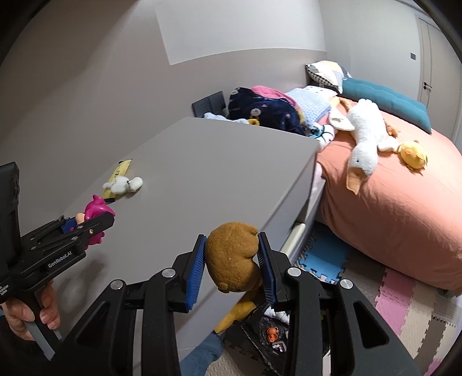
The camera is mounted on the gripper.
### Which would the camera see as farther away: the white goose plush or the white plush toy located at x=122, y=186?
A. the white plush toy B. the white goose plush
B

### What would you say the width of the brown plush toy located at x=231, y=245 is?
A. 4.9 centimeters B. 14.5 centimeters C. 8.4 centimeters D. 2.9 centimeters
D

